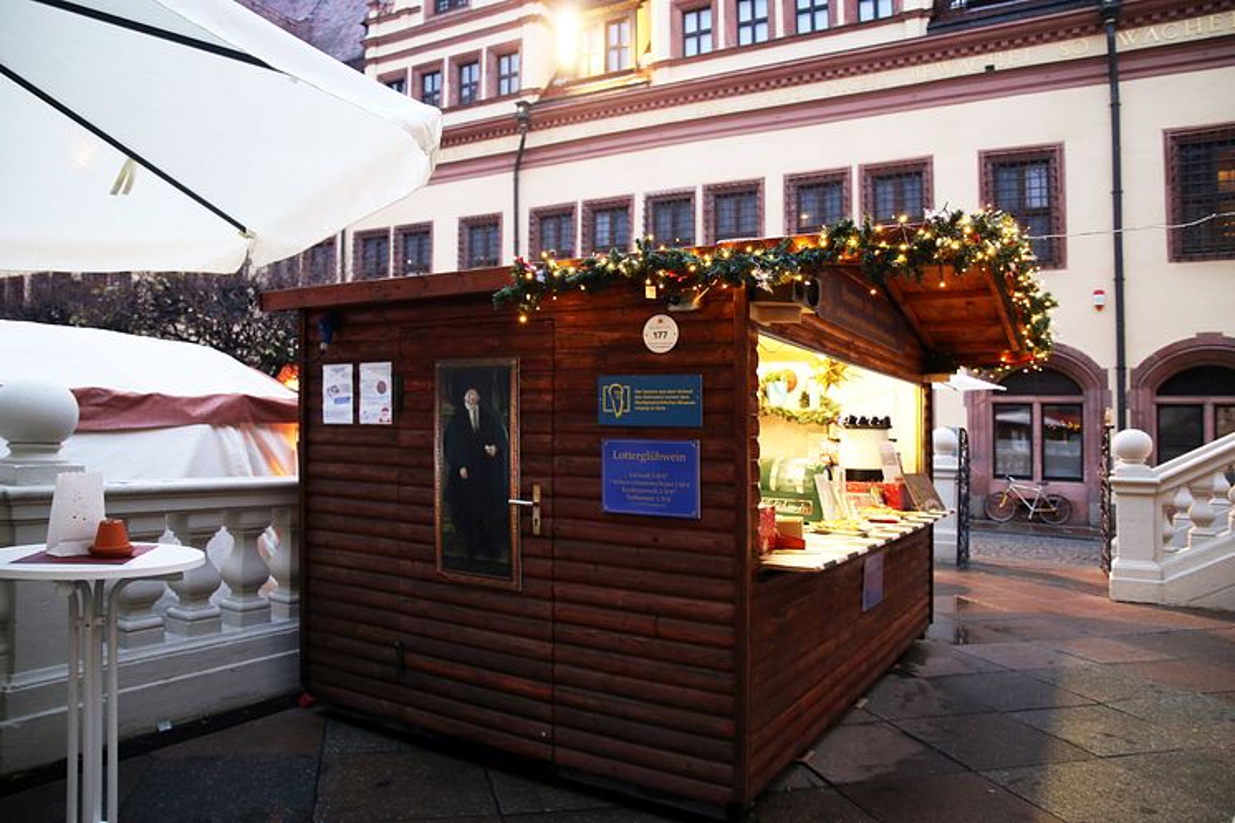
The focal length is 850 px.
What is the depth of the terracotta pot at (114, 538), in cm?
312.3
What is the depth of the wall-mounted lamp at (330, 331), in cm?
523.0
